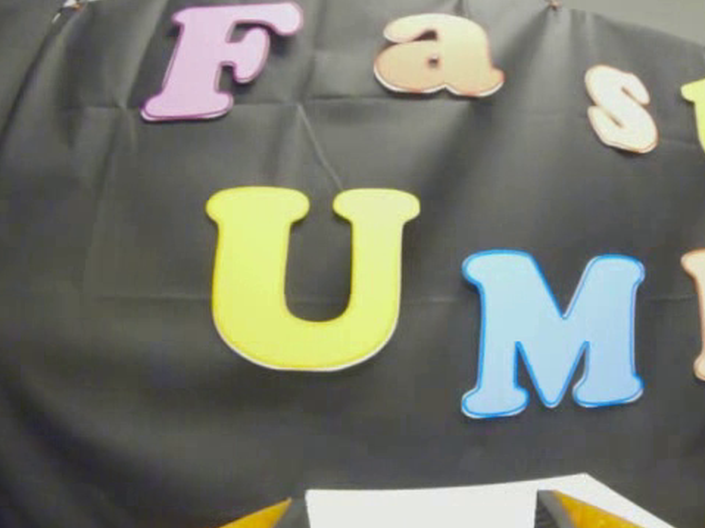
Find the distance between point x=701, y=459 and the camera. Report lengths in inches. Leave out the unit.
26
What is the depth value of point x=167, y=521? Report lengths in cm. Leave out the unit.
63
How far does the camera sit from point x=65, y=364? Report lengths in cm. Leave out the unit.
68
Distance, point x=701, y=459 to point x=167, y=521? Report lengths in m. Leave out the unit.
1.02
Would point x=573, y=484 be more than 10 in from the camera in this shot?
yes
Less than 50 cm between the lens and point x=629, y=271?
no
